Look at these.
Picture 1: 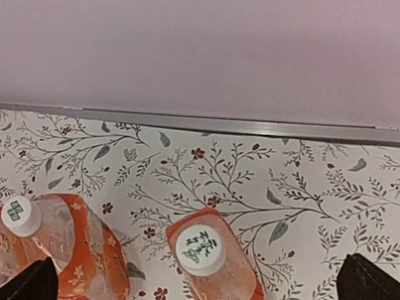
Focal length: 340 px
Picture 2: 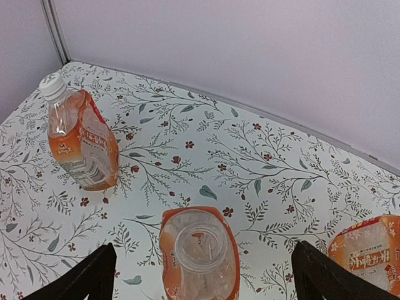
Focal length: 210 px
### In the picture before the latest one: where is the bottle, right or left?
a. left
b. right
a.

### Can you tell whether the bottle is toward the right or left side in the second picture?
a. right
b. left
b.

